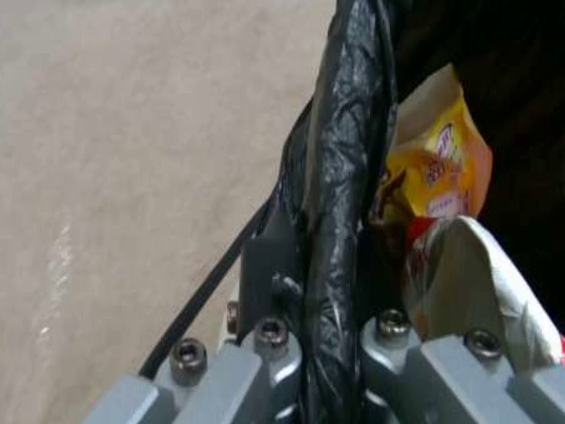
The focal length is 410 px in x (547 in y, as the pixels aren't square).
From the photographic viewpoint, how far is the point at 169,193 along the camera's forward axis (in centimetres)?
58.3

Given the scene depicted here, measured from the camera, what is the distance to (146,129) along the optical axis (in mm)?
653

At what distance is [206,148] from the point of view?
61.8cm

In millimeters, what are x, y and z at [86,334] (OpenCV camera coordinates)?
(-247, 116, 486)

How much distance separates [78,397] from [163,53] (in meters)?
0.485

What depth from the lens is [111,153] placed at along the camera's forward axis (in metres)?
0.632

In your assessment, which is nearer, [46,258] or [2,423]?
[2,423]

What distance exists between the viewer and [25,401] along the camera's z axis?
44.9 cm

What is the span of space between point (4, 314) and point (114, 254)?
0.511 ft

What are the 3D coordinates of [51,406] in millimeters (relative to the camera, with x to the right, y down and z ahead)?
(-272, 171, 445)

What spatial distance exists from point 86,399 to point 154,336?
94 millimetres

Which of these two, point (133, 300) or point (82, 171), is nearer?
point (133, 300)

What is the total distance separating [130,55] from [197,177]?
0.296 meters

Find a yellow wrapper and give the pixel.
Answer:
[434,167]

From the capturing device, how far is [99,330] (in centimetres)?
48.7

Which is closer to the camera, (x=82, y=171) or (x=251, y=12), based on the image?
(x=82, y=171)

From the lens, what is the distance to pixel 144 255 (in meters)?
0.535

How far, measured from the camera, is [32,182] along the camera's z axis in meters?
0.616
